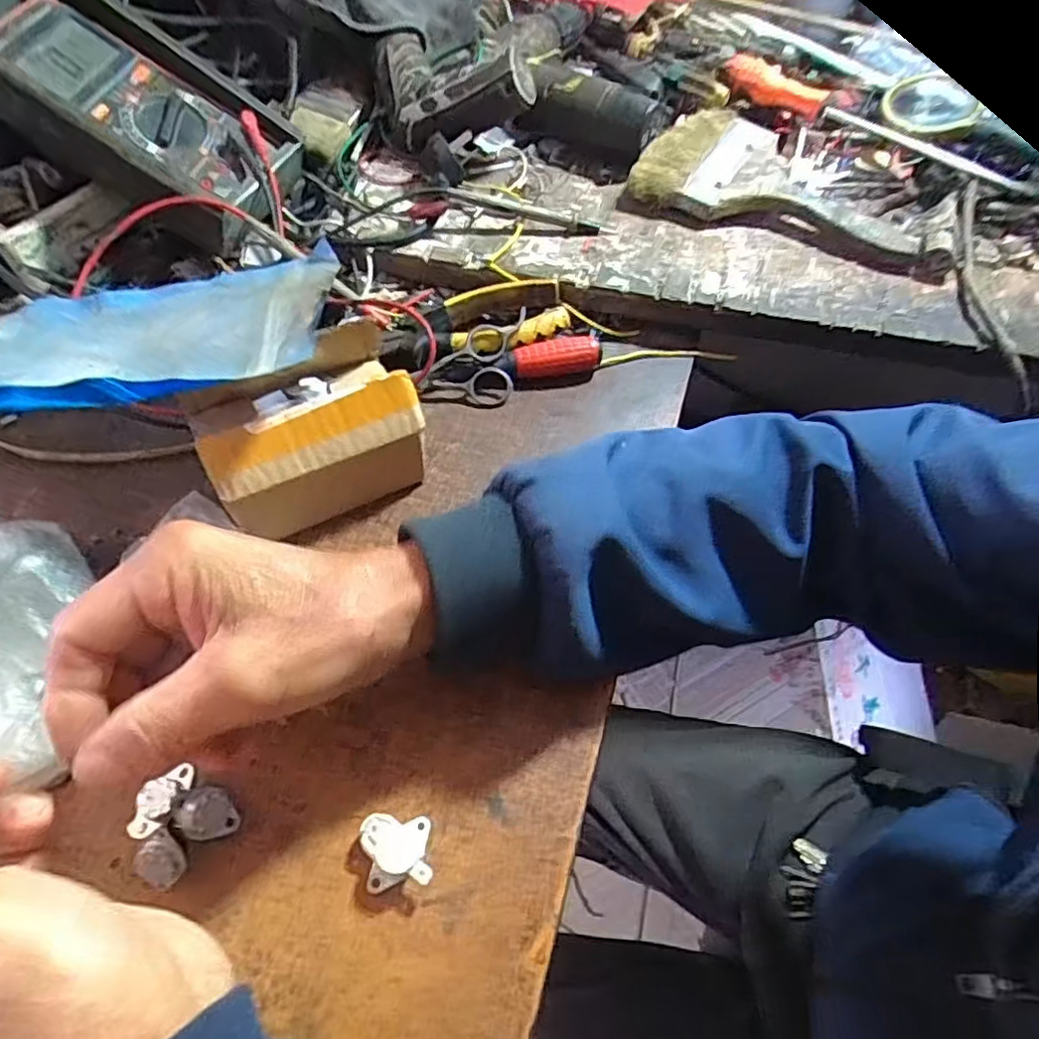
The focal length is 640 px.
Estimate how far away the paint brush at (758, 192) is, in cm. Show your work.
Edges: (627, 175), (951, 255)
Physical size across the line of sight ~ 25.2 cm
Size in pixels = sqrt((951 - 627)**2 + (255 - 175)**2) = 334 px
Depth = focal length * physical size / size in pixels = 640 * 25.2 / 334 = 48.3 cm
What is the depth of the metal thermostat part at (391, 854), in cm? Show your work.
Edges: (379, 812), (379, 895)
Physical size across the line of sight ~ 3.4 cm
Size in pixels = 895 - 812 = 83 px
Depth = focal length * physical size / size in pixels = 640 * 3.4 / 83 = 26.2 cm
